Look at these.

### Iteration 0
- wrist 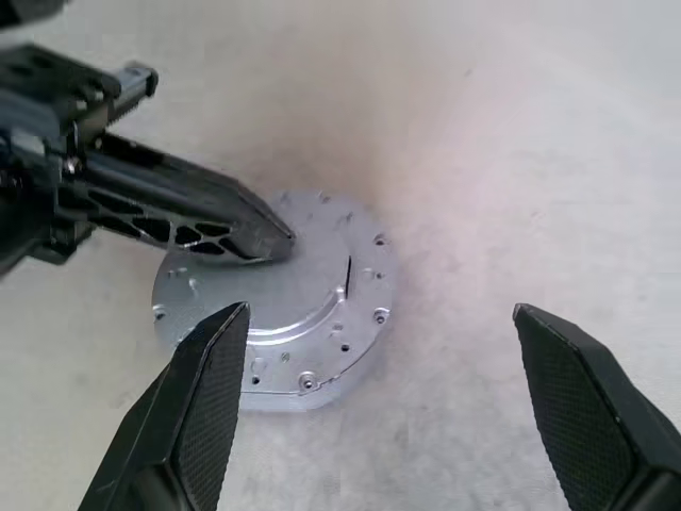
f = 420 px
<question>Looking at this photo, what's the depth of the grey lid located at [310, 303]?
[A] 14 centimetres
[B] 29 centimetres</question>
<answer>A</answer>
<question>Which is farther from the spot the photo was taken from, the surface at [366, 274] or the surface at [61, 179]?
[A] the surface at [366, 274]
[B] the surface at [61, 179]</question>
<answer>A</answer>
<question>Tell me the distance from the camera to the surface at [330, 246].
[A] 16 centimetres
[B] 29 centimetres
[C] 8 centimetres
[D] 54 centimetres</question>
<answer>A</answer>
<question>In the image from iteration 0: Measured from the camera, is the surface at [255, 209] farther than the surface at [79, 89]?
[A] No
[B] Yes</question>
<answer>B</answer>
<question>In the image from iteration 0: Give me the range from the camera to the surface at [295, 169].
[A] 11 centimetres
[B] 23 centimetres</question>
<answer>B</answer>

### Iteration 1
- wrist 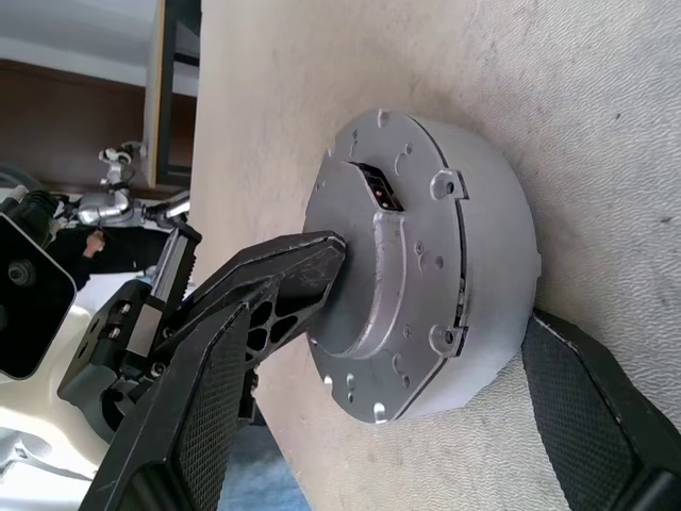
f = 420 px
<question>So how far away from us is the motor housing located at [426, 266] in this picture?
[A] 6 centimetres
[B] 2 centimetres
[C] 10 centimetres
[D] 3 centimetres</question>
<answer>C</answer>
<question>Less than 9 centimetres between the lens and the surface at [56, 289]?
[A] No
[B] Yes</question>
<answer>A</answer>
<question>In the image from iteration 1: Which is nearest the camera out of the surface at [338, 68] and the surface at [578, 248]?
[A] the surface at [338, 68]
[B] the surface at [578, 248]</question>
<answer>B</answer>
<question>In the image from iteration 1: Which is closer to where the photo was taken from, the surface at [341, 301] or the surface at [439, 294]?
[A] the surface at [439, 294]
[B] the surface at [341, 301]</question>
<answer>A</answer>
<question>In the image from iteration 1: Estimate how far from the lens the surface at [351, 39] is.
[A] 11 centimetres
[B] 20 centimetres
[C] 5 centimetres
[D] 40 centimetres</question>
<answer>B</answer>
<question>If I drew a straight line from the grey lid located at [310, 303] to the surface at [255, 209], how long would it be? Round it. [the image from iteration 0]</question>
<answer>4 centimetres</answer>
